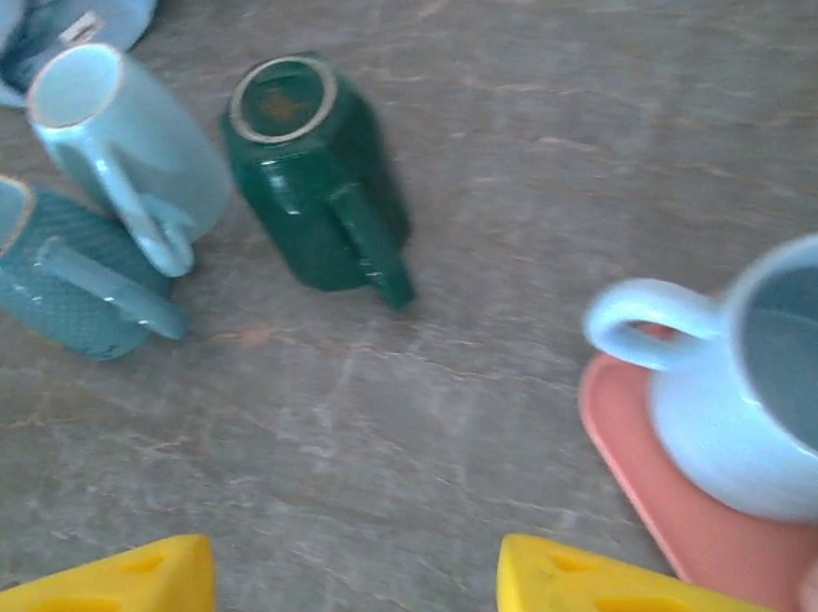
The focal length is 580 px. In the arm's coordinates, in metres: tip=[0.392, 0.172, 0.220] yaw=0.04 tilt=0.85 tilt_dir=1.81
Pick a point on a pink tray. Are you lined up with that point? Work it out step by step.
Pink tray: at (754, 560)
Spot straight below the gripper: (448, 567)
Gap right in the picture ~ 0.132 m
Gap up in the picture ~ 0.002 m
Picture right, in the arm's axes = (cos(yaw), sin(yaw)) = (cos(0.04), sin(0.04)) = (0.999, 0.040)
Picture up, in the arm's axes = (-sin(yaw), cos(yaw)) = (-0.040, 0.999)
Move = gap right * picture right + gap up * picture up = 0.132 * (0.999, 0.040) + 0.002 * (-0.040, 0.999) = (0.132, 0.007) m
New position = tip + move = (0.392, 0.172) + (0.132, 0.007) = (0.524, 0.179) m
Distance to move = sqrt(0.132**2 + 0.007**2) = 0.132 m
Lined up (within 0.02 m)? 0.132 >= 0.02, so no
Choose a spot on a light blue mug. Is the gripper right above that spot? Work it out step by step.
Light blue mug: at (735, 379)
Spot straight below the gripper: (448, 567)
Gap right in the picture ~ 0.107 m
Gap up in the picture ~ 0.059 m
Picture right, in the arm's axes = (cos(yaw), sin(yaw)) = (cos(0.04), sin(0.04)) = (0.999, 0.040)
Picture up, in the arm's axes = (-sin(yaw), cos(yaw)) = (-0.040, 0.999)
Move = gap right * picture right + gap up * picture up = 0.107 * (0.999, 0.040) + 0.059 * (-0.040, 0.999) = (0.105, 0.063) m
New position = tip + move = (0.392, 0.172) + (0.105, 0.063) = (0.497, 0.235) m
Distance to move = sqrt(0.105**2 + 0.063**2) = 0.122 m
Lined up (within 0.02 m)? 0.122 >= 0.02, so no
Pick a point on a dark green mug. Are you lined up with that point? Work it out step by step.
Dark green mug: at (311, 169)
Spot straight below the gripper: (448, 567)
Gap right in the picture ~ -0.042 m
Gap up in the picture ~ 0.161 m
Picture right, in the arm's axes = (cos(yaw), sin(yaw)) = (cos(0.04), sin(0.04)) = (0.999, 0.040)
Picture up, in the arm's axes = (-sin(yaw), cos(yaw)) = (-0.040, 0.999)
Move = gap right * picture right + gap up * picture up = -0.042 * (0.999, 0.040) + 0.161 * (-0.040, 0.999) = (-0.048, 0.159) m
New position = tip + move = (0.392, 0.172) + (-0.048, 0.159) = (0.344, 0.331) m
Distance to move = sqrt((-0.048)**2 + 0.159**2) = 0.166 m
Lined up (within 0.02 m)? 0.166 >= 0.02, so no
